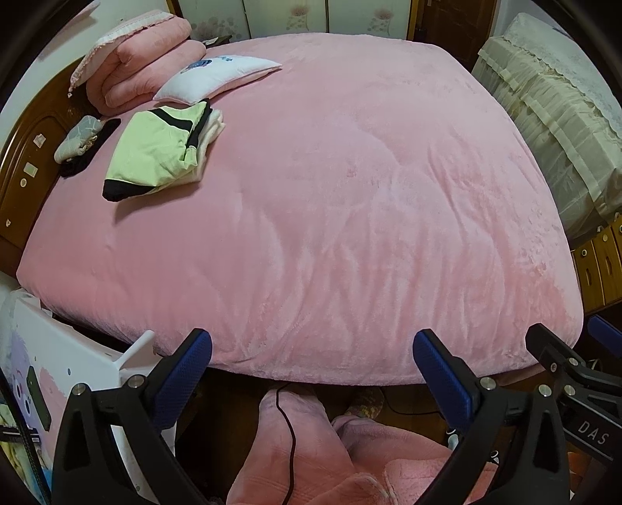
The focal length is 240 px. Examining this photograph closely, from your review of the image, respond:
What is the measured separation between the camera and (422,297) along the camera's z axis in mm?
413

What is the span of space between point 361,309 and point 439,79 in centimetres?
98.6

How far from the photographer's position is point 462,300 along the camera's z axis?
0.397 m

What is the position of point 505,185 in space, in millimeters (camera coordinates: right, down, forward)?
(504, -209, 444)

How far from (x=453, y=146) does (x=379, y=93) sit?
307 mm

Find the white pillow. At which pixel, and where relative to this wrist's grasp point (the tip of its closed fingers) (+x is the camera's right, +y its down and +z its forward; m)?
(214,78), offset (-0.345, -0.713, 0.493)

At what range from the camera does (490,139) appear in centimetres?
51.2

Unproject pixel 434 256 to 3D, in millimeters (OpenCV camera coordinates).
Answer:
(245, -19, 434)

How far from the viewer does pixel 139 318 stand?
0.439 meters

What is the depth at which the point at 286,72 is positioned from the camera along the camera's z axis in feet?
2.396

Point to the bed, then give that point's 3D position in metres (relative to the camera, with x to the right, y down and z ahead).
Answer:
(331, 202), at (0.044, -0.133, 0.493)

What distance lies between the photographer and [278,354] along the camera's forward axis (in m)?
0.416

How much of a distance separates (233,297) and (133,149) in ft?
1.730

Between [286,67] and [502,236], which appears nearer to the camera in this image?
[502,236]

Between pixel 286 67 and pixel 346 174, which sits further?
pixel 286 67

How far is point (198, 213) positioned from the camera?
0.506 m

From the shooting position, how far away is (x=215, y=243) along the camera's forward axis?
480 mm

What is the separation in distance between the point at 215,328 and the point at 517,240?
2.206 ft
